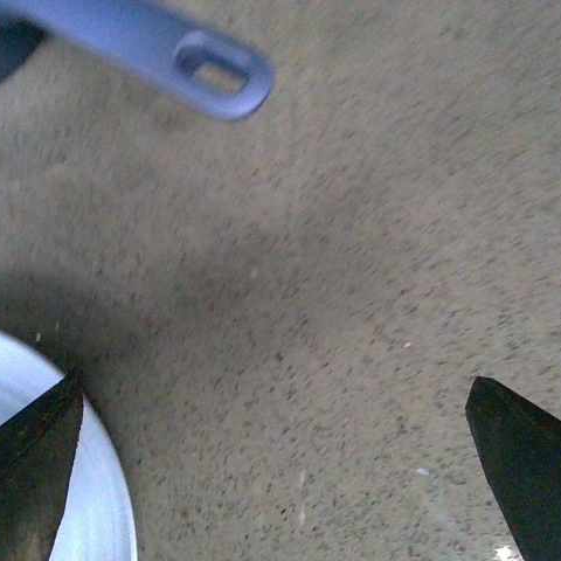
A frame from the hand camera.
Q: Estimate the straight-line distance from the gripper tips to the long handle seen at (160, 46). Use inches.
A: 5.5
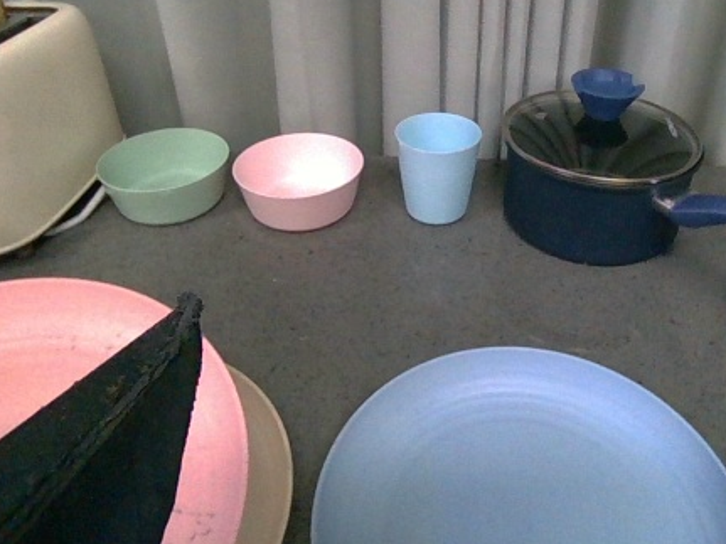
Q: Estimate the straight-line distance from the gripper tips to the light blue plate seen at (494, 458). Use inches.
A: 12.8
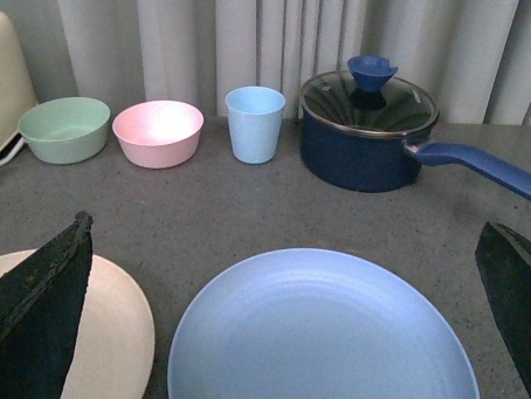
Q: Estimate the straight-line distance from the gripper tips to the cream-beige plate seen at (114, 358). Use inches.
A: 12.6
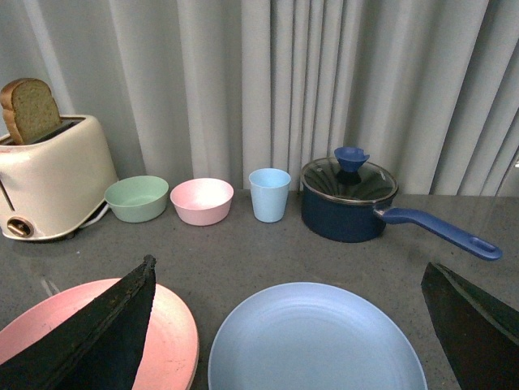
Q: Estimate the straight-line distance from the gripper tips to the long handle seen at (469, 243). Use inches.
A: 16.1
